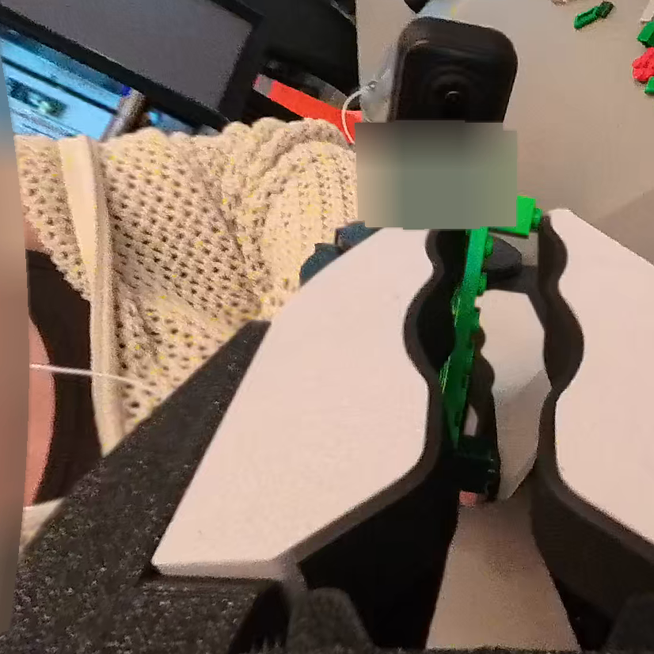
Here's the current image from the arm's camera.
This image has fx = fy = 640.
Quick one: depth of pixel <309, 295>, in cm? 10.3
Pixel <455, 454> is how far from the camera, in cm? 13.9
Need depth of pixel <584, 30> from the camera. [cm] 31.2
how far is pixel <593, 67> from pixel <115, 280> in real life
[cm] 28.5
